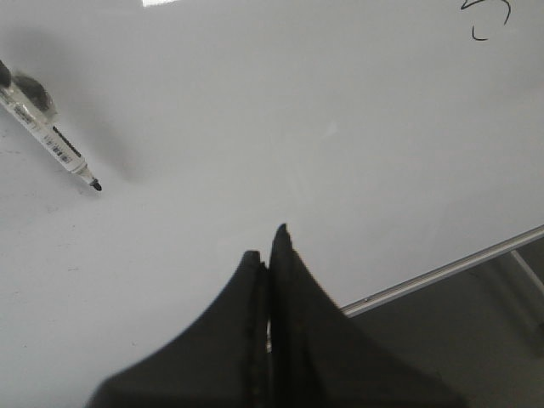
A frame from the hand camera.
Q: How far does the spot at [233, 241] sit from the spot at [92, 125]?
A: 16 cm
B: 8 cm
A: A
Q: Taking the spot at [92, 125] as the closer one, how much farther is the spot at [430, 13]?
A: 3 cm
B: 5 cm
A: B
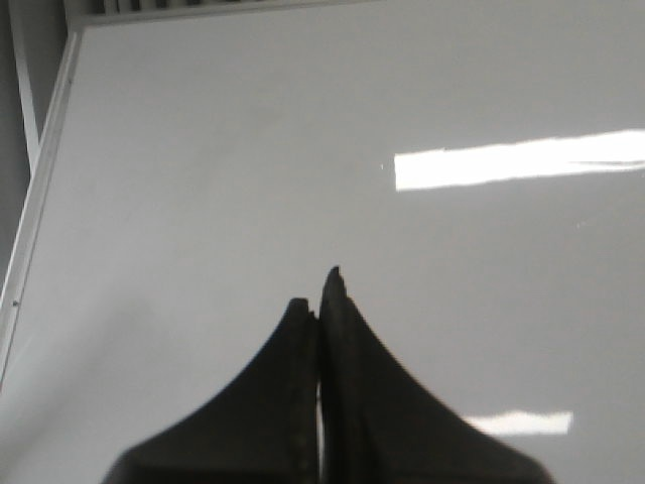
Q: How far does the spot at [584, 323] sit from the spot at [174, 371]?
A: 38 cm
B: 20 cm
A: A
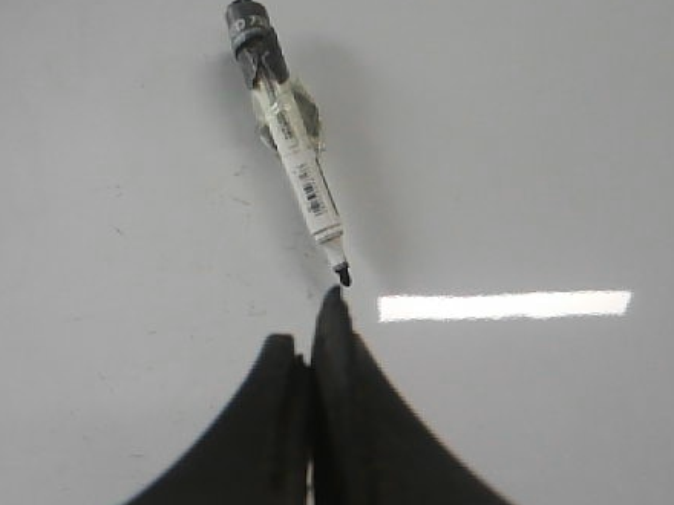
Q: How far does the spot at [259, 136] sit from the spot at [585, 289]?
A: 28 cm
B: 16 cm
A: B
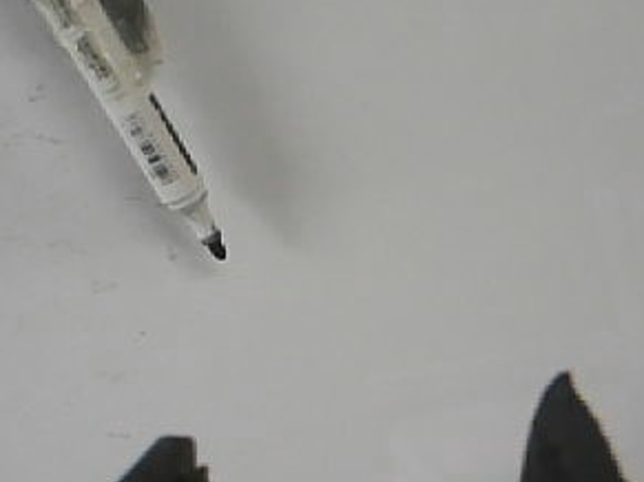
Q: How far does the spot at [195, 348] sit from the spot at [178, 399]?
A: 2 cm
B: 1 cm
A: A
